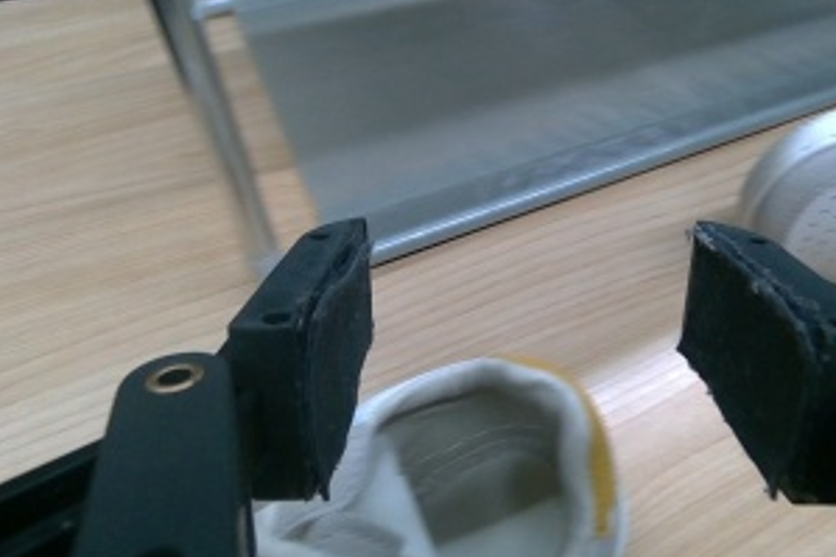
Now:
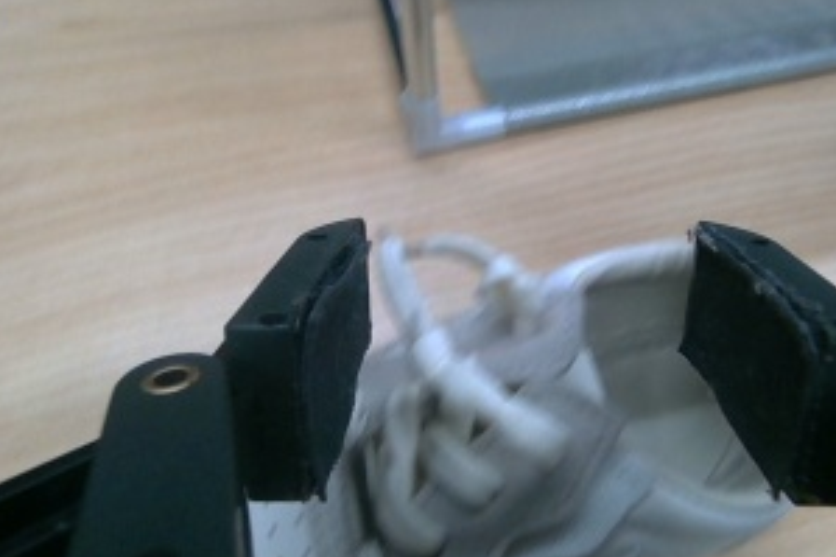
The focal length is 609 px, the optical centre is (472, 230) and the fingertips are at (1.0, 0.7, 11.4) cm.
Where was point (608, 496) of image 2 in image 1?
out of view
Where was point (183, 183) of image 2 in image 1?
[33, 368]
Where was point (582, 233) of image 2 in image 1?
[426, 356]
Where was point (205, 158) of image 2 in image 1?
[56, 339]
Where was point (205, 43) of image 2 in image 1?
[58, 226]
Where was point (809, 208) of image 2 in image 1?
[627, 299]
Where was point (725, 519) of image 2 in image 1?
out of view
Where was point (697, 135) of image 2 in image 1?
[525, 247]
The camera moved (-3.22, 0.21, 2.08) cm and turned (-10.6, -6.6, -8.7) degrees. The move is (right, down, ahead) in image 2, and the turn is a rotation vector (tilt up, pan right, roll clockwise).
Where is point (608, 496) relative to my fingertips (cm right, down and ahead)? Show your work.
In image 1: out of view, so can't triangulate
Depth by eye ≈ 9.8 cm
Right of the camera = (x - centre x) × depth / focal length = (608 - 472) × 9.8 / 609 = 2.2 cm
Down from the camera = (y - centre y) × depth / focal length = (496 - 230) × 9.8 / 609 = 4.3 cm
Offset = (right, down, depth) - fingertips = (2.2, 4.3, 9.8) - (1.0, 0.7, 11.4) = (1.2, 3.6, -1.6) cm
Between the fingers? no
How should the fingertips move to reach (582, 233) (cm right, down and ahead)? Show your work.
In image 1: (426, 356)
Lens distortion: small
With the camera's turn undone = (426, 356) rotated by (10.6, 6.6, 8.7) degrees = (487, 239)
Shift in x = 487 - 582 = -95 px
Pixels from centre = 487 - 472 = 15 px
Depth = (focal length × move right - pixels from centre × move ahead) / shift = (609 × (-3.22) - 15 × 2.08) / (-95) = (-1960.98 - 31.2) / (-95) = -1992.18 / (-95) = 21.0 cm
Right of the camera = (x - centre x) × depth / focal length = (582 - 472) × 21.0 / 609 = 3.8 cm
Down from the camera = (y - centre y) × depth / focal length = (233 - 230) × 21.0 / 609 = 0.1 cm
Offset = (right, down, depth) - fingertips = (3.8, 0.1, 21.0) - (1.0, 0.7, 11.4) = (2.8, -0.6, 9.6) cm
Between the fingers? no
